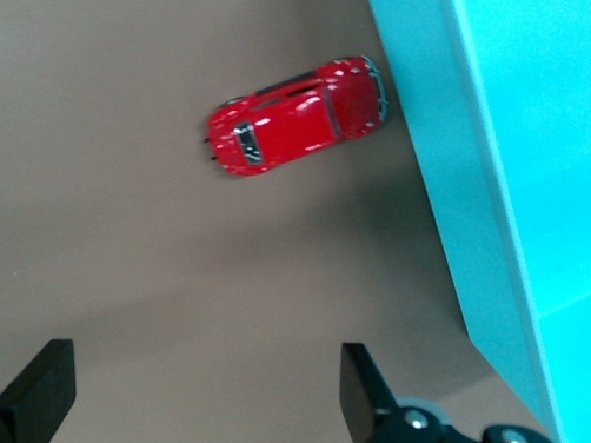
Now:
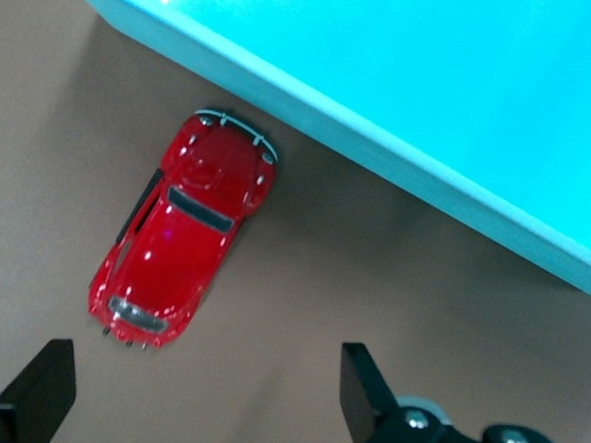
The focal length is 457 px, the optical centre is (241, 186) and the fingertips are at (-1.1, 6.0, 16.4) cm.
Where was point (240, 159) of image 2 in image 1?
[368, 104]
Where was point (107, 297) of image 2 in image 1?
[240, 118]
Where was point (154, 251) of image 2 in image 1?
[291, 114]
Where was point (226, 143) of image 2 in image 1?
[367, 88]
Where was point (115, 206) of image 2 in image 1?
[272, 71]
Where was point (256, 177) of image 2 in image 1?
[368, 121]
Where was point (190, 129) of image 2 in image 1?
[354, 63]
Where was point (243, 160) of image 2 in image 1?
[368, 105]
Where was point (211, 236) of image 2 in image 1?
[326, 132]
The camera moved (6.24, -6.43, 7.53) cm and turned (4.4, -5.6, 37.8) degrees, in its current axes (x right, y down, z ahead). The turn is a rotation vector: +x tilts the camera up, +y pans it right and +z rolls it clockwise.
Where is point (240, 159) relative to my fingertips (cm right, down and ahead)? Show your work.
In image 1: (368, 104)
Lens distortion: small
Corrected for the turn = (368, 104) rotated by (-4.4, 5.6, -37.8) degrees = (344, 61)
Disparity in x = 344 - 240 = 104 px
Pixels from centre = 344 - 241 = 103 px
Depth = (focal length * move right - pixels from centre * move ahead) / disparity = (457 * 6.24 - 103 * 7.53) / 104 = (2851.68 - 775.59) / 104 = 2076.09 / 104 = 20.0 cm
Right of the camera = (x - centre x) * depth / focal length = (240 - 241) * 20.0 / 457 = 0.0 cm
Down from the camera = (y - centre y) * depth / focal length = (159 - 186) * 20.0 / 457 = -1.2 cm
Offset = (right, down, depth) - fingertips = (0.0, -1.2, 20.0) - (-1.1, 6.0, 16.4) = (1.1, -7.2, 3.6) cm
Between the fingers? no
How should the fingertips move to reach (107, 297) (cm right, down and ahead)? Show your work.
In image 1: (240, 118)
Lens distortion: small
Corrected for the turn = (240, 118) rotated by (-4.4, 5.6, -37.8) degrees = (251, 152)
Disparity in y = 152 - 297 = -145 px
Pixels from centre = 152 - 186 = -34 px
Depth = (focal length * move down - pixels from centre * move ahead) / disparity = (457 * (-6.43) - (-34) * 7.53) / (-145) = (-2938.51 - (-256.02)) / (-145) = -2682.49 / (-145) = 18.5 cm
Right of the camera = (x - centre x) * depth / focal length = (107 - 241) * 18.5 / 457 = -5.4 cm
Down from the camera = (y - centre y) * depth / focal length = (297 - 186) * 18.5 / 457 = 4.5 cm
Offset = (right, down, depth) - fingertips = (-5.4, 4.5, 18.5) - (-1.1, 6.0, 16.4) = (-4.3, -1.5, 2.1) cm
Between the fingers? no
